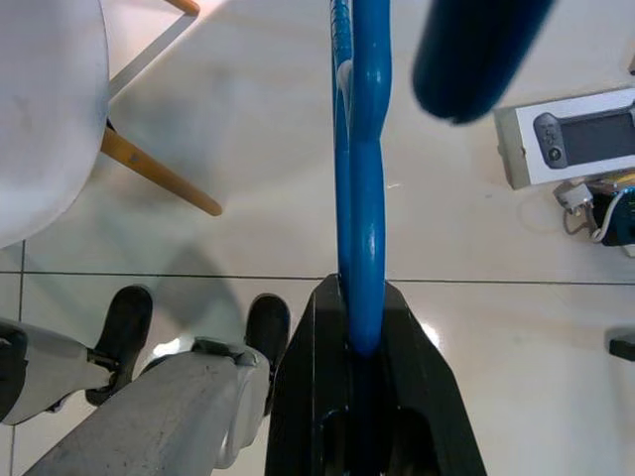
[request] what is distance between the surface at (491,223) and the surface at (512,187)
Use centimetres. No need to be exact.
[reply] 7
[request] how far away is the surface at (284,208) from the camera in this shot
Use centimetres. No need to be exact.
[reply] 64
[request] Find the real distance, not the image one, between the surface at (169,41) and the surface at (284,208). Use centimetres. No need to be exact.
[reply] 34
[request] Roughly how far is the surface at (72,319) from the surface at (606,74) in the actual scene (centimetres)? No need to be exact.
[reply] 96
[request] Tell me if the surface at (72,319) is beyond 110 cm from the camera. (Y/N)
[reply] N
